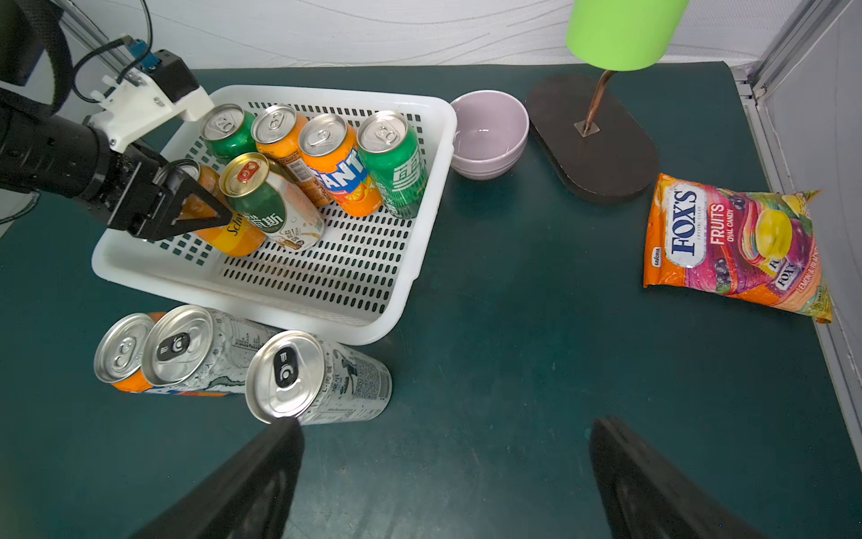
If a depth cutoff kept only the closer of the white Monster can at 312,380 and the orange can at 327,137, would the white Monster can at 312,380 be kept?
yes
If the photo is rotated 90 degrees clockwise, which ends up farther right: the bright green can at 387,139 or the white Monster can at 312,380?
the bright green can
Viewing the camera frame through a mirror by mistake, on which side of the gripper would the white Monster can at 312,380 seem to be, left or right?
right
